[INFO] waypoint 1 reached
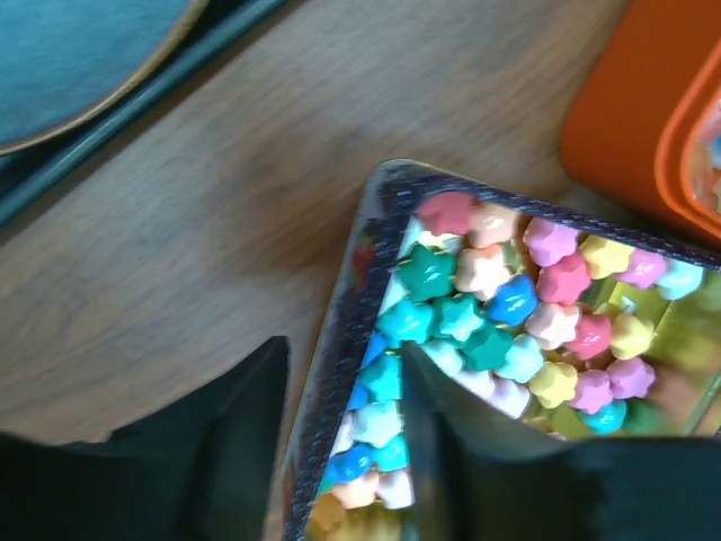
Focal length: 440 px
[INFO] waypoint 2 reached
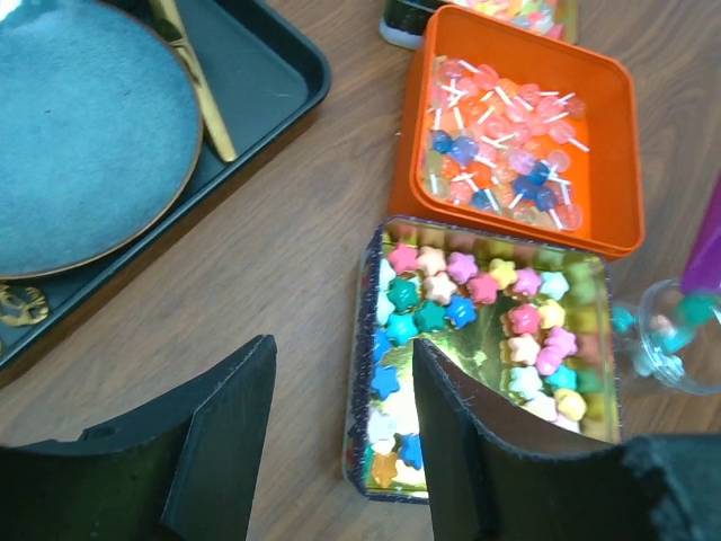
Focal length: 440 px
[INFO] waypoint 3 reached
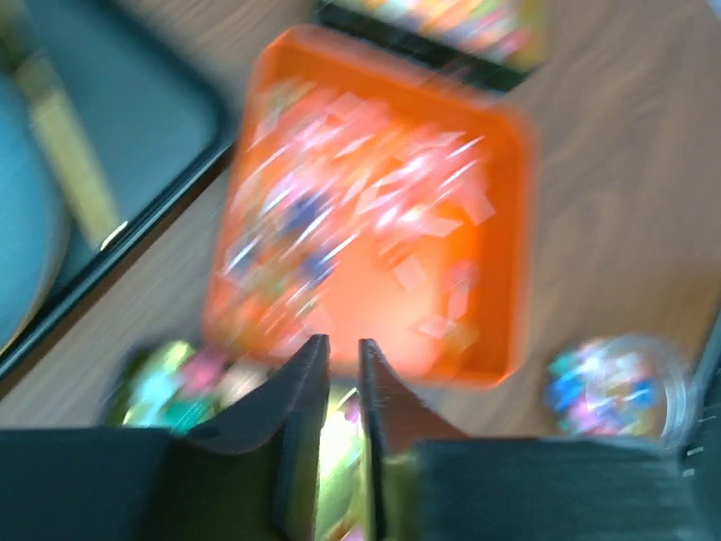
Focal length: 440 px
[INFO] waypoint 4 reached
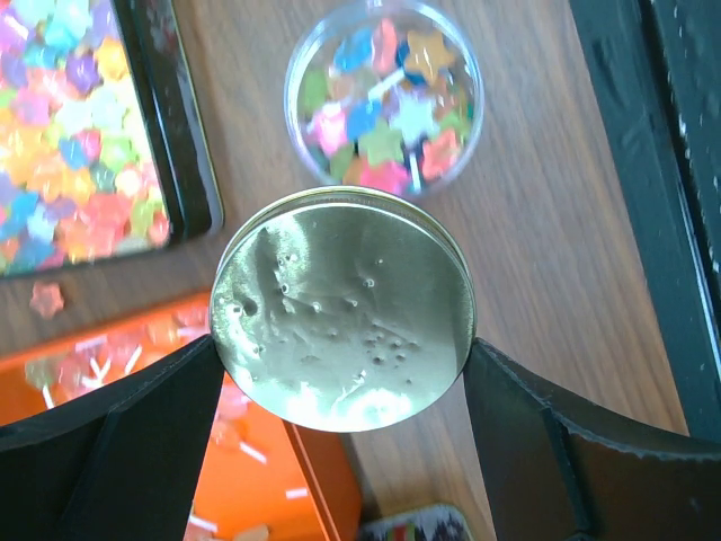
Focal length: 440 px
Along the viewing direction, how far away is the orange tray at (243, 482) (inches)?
About 11.6 in.

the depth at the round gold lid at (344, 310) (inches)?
Depth: 4.8 in.

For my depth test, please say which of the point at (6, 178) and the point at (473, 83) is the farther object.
The point at (6, 178) is farther.

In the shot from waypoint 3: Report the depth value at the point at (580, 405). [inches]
12.6 in from the camera.

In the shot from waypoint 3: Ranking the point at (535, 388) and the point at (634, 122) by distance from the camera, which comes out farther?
That's the point at (634, 122).

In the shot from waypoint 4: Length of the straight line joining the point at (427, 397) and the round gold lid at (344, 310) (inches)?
It comes to 1.5 in.

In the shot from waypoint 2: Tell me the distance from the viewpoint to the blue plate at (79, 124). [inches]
The depth is 11.7 in.

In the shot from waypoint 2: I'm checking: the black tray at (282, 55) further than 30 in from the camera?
No.

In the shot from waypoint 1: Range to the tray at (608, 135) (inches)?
About 6.2 in.

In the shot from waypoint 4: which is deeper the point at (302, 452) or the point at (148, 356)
Looks like the point at (148, 356).

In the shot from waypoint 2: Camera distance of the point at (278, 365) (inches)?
It's roughly 11.5 in from the lens.

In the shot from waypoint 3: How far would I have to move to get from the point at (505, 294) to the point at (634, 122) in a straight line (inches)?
Approximately 10.9 in.

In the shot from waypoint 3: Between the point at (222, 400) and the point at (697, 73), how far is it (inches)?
They're about 23.2 in apart.

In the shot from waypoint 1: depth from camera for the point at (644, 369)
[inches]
8.6 in or so.

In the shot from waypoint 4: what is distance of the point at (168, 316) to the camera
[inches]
Roughly 10.5 in.

